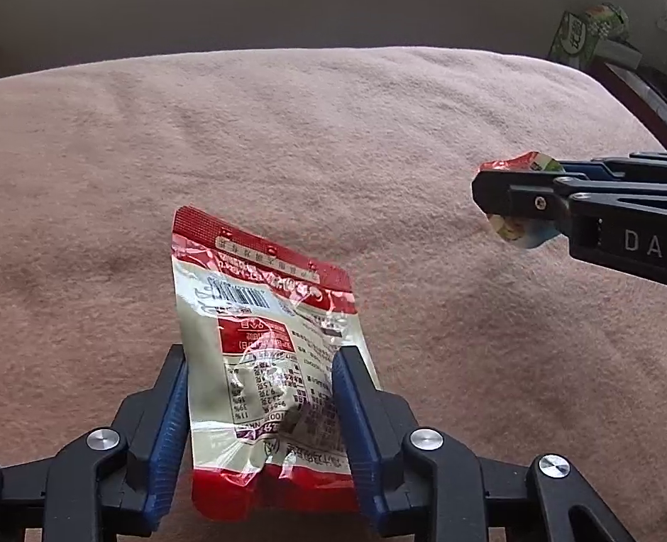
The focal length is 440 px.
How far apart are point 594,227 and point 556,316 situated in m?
0.09

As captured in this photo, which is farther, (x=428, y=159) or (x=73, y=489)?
(x=428, y=159)

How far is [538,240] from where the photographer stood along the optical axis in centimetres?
17.2

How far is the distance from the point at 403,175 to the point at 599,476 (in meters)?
0.17

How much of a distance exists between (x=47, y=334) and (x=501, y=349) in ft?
0.59

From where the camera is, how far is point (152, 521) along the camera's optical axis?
2.50 inches

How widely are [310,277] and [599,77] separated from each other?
0.88 metres

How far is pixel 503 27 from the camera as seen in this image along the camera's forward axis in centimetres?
73.4

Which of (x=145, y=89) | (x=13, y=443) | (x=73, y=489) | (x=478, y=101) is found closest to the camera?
(x=73, y=489)

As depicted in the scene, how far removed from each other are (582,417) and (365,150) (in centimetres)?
17.0

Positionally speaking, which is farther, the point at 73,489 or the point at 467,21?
the point at 467,21

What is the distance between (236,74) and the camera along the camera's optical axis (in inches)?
9.92

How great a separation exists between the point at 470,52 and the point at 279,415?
0.36 metres

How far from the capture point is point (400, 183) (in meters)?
0.22

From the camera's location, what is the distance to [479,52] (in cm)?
35.1

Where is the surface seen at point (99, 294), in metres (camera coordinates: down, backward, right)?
(0.010, -0.150, -0.089)

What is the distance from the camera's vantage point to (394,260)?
189 millimetres

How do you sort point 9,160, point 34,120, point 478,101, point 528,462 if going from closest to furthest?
point 528,462
point 9,160
point 34,120
point 478,101

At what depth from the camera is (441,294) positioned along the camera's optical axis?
0.601 feet

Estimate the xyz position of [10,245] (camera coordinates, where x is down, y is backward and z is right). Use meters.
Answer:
(-0.010, -0.150, -0.137)

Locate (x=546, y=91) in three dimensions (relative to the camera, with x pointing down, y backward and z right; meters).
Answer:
(-0.153, -0.334, 0.196)

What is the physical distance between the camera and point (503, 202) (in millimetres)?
171

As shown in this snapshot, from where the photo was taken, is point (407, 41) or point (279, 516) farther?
point (407, 41)
